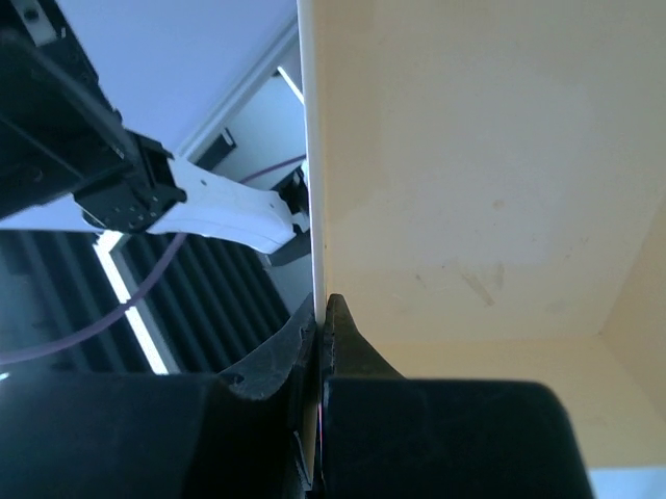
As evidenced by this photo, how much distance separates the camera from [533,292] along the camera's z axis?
192 millimetres

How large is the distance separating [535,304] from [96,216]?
308 mm

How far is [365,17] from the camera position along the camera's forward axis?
0.440 feet

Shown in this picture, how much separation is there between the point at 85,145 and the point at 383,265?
13.2cm

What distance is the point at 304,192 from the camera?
0.493m

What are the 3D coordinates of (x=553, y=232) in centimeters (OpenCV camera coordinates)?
(9.2, -0.6, 17.6)

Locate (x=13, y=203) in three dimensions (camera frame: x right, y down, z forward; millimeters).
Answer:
(-140, -19, 173)

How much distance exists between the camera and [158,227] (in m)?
0.368

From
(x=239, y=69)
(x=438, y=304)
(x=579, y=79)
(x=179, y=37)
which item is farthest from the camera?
(x=239, y=69)

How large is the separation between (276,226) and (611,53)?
0.383 meters

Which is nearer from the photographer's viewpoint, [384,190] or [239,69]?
[384,190]

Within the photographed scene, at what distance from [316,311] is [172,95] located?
0.642m

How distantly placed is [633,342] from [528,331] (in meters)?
0.045

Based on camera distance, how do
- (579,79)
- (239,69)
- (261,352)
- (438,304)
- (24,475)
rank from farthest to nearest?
(239,69) → (438,304) → (579,79) → (261,352) → (24,475)

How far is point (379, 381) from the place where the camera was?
0.034 meters

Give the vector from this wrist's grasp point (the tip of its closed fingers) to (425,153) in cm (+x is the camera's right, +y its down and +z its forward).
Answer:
(3.8, -5.5, 0.9)

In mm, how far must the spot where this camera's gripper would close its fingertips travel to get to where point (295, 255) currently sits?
372

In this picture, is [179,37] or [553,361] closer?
[553,361]

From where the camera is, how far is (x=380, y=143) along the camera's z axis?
0.157m

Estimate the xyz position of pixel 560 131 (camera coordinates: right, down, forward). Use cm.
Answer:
(8.3, -4.4, 15.4)

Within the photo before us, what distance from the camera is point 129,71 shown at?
1.855ft

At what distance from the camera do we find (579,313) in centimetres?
19.9

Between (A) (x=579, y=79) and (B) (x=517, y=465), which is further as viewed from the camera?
(A) (x=579, y=79)

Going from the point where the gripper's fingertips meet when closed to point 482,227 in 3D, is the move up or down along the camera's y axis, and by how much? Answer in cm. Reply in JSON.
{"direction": "up", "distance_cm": 2.7}

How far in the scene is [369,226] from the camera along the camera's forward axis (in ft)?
0.574

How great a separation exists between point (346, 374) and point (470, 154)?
113 mm

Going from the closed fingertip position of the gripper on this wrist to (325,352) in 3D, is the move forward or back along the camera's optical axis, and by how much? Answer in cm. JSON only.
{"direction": "back", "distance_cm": 6.2}
